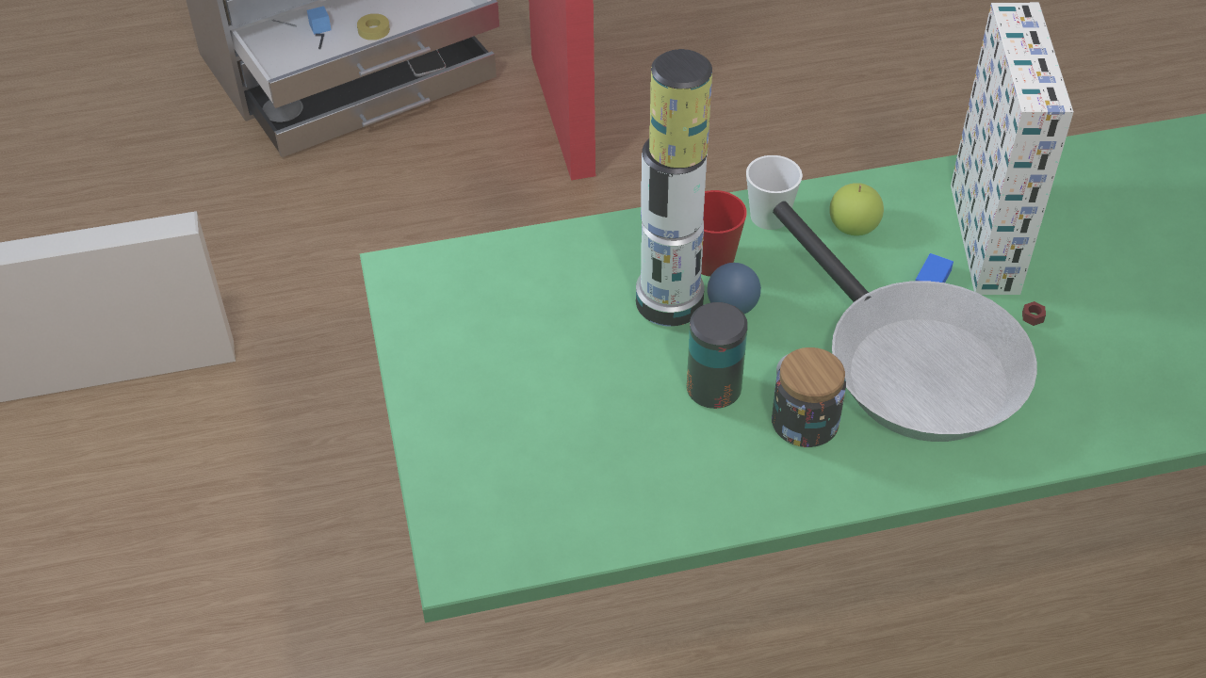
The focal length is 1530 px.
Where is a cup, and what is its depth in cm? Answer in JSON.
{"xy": [721, 229], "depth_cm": 196.3}
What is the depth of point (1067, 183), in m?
2.064
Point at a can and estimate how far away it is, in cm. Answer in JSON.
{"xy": [671, 197], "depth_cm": 173.8}
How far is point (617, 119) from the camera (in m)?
3.397
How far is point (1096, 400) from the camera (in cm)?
181.4
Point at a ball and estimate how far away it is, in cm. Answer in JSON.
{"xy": [735, 286], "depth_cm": 185.9}
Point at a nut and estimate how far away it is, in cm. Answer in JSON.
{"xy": [1034, 309], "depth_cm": 190.4}
